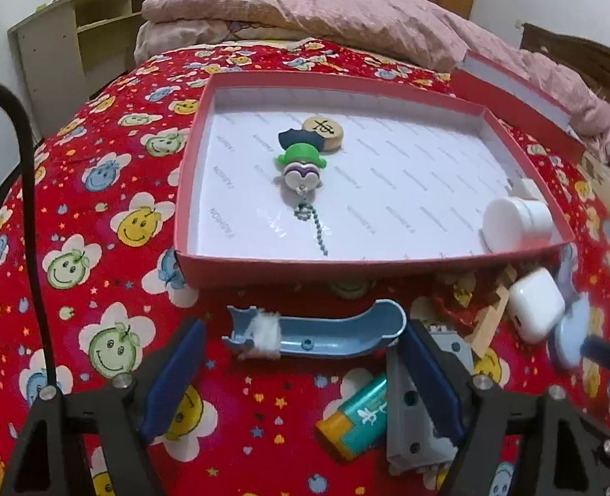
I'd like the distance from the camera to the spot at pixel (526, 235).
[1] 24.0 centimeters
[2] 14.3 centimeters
2
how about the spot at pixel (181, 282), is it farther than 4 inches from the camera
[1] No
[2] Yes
2
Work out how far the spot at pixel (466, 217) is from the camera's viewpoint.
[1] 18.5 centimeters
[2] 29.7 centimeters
1
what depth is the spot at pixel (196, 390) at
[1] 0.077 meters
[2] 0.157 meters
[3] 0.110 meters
3
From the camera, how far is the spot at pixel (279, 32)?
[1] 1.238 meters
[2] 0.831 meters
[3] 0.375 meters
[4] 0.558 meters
4
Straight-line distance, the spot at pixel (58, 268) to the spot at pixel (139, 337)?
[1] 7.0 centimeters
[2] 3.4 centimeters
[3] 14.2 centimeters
1
